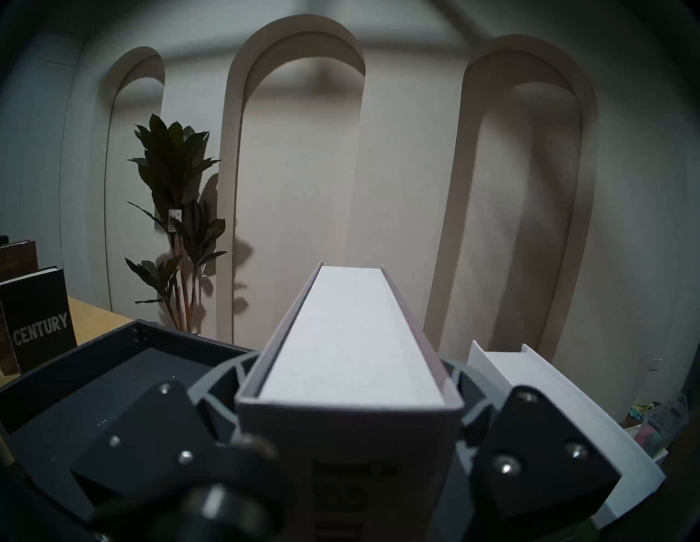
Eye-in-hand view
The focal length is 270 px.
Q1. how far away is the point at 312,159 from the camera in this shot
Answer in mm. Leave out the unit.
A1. 1569

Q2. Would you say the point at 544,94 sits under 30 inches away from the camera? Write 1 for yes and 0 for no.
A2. 0

